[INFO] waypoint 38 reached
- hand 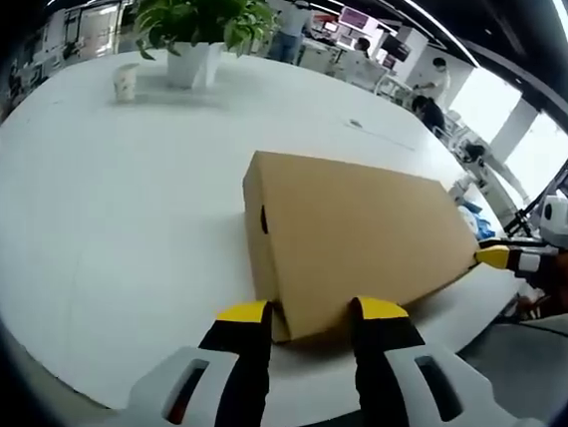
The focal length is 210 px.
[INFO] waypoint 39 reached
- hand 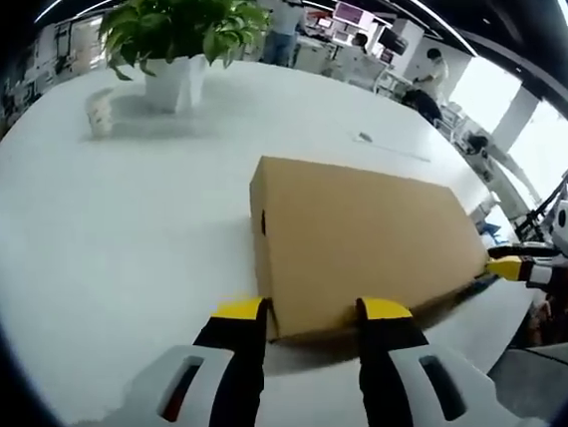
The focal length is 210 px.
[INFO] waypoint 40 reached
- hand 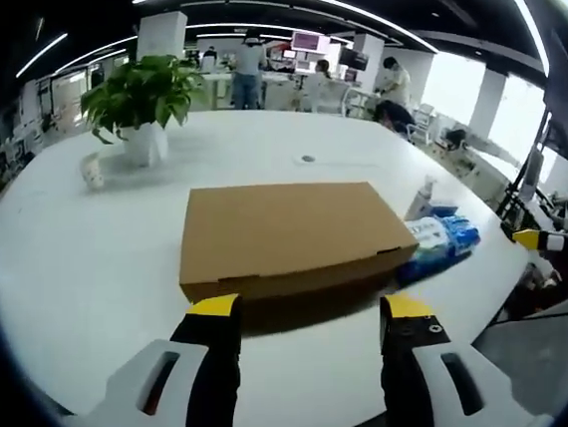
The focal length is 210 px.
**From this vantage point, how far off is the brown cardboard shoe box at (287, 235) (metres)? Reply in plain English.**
Relative to the camera, the brown cardboard shoe box at (287, 235) sits at a depth of 0.24 m.

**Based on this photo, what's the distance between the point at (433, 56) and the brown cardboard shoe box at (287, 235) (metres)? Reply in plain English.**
The distance from the point at (433, 56) to the brown cardboard shoe box at (287, 235) is 6.41 m.

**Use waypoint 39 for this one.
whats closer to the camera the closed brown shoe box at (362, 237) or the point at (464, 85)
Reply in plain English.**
Between the closed brown shoe box at (362, 237) and the point at (464, 85), the one that comes first in depth is the closed brown shoe box at (362, 237).

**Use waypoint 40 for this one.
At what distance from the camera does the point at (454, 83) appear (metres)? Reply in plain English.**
The distance between the lens and the point at (454, 83) is 3.01 m.

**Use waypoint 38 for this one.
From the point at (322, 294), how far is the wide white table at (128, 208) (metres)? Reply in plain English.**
The 3D distance between the point at (322, 294) and the wide white table at (128, 208) comes to 0.24 m.

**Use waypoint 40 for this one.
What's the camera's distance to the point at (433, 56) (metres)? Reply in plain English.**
In camera coordinates, the point at (433, 56) has a depth of 3.28 m.

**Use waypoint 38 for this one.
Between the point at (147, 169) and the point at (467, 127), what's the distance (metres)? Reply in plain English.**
The 3D distance between the point at (147, 169) and the point at (467, 127) comes to 5.37 m.

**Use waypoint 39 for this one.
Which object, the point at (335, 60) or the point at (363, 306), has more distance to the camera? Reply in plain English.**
For the point at (335, 60) versus the point at (363, 306), the deeper object is the point at (335, 60).

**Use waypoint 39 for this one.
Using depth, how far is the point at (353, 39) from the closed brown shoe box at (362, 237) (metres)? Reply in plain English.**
The distance from the point at (353, 39) to the closed brown shoe box at (362, 237) is 3.19 m.

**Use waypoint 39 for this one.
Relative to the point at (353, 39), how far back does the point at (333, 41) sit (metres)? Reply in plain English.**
The depth offset of the point at (333, 41) relative to the point at (353, 39) is 0.32 m.

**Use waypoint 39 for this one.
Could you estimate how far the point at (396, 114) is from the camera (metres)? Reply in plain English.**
The point at (396, 114) has a depth from the camera of 0.76 m.

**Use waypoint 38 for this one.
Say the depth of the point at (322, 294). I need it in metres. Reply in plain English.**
From the lens, the point at (322, 294) is about 0.12 m away.

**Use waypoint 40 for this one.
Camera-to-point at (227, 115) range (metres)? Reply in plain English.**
From the lens, the point at (227, 115) is about 0.90 m away.

